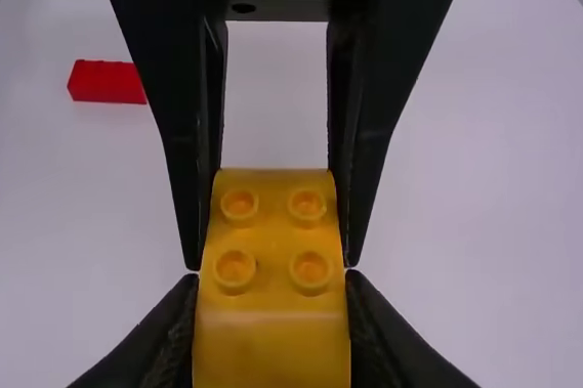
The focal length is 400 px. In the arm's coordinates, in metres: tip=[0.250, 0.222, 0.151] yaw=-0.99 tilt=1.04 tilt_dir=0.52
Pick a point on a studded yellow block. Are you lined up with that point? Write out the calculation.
Studded yellow block: at (271, 328)
Spot straight below the gripper: (273, 295)
Error right in the picture ≈ -0.001 m
Error up in the picture ≈ -0.009 m
Picture right, in the arm's axes = (cos(yaw), sin(yaw)) = (cos(-0.99), sin(-0.99)) = (0.549, -0.836)
Picture up, in the arm's axes = (-sin(yaw), cos(yaw)) = (0.836, 0.549)
Move = error right × picture right + error up × picture up = -0.001 × (0.549, -0.836) + (-0.009) × (0.836, 0.549) = (-0.008, -0.004) m
New position = tip + move = (0.250, 0.222) + (-0.008, -0.004) = (0.242, 0.218) m
Length of the move = √((-0.008)² + (-0.004)²) = 0.009 m
Lined up (within 0.02 m)? 0.009 < 0.02, so yes
